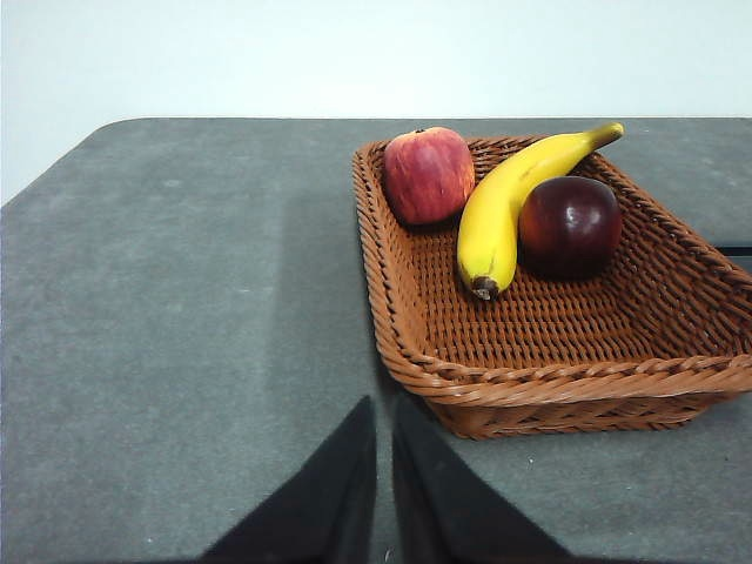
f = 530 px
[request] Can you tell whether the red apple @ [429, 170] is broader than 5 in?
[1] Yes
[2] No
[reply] [2] No
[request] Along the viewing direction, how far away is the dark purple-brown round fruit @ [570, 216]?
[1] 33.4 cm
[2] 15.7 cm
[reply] [1] 33.4 cm
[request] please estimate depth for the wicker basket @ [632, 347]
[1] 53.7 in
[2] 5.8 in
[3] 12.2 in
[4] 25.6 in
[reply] [3] 12.2 in
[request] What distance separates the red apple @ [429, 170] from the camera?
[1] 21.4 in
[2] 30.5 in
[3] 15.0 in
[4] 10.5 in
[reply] [3] 15.0 in
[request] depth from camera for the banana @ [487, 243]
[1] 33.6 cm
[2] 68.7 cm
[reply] [1] 33.6 cm
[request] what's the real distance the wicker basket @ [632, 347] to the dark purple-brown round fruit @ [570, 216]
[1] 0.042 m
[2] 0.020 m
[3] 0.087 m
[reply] [3] 0.087 m
